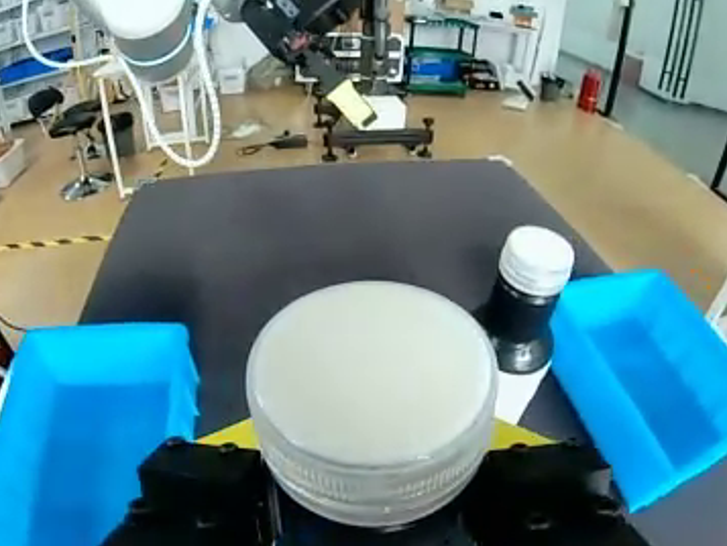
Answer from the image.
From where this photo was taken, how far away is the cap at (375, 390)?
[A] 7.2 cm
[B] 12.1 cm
[A] 7.2 cm
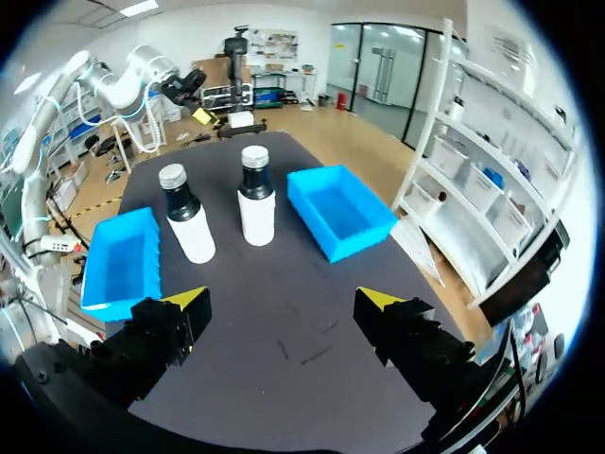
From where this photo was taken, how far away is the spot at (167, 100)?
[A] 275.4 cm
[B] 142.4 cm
[A] 275.4 cm
